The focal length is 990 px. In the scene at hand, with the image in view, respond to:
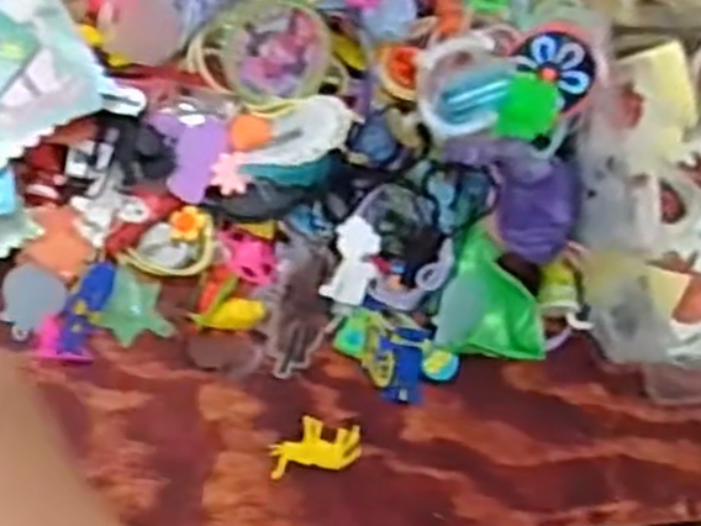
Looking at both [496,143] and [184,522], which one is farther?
[496,143]

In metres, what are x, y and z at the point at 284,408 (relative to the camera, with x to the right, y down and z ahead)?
(-0.029, 0.062, 0.429)

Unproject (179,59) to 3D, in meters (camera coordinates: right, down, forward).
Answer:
(-0.074, -0.087, 0.428)

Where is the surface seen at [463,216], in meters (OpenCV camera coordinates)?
(0.044, -0.019, 0.466)

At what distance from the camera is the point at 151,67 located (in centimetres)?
42.4

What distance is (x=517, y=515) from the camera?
0.465 meters

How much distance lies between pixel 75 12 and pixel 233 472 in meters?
0.209

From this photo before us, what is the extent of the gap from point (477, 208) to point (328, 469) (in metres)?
0.132

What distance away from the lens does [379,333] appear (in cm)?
44.6

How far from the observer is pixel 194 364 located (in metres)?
0.417

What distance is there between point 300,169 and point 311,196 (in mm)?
14

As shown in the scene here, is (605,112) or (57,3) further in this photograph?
(605,112)

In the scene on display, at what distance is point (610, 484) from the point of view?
0.482 m

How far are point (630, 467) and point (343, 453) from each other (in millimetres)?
136

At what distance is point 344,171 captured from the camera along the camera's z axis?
45.1cm

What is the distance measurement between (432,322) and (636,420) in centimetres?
10.7

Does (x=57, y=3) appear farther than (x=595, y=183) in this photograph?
No

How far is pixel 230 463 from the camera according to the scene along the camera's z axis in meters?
0.414

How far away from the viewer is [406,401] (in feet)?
1.477

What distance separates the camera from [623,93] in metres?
0.473

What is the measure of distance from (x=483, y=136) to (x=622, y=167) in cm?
5.9
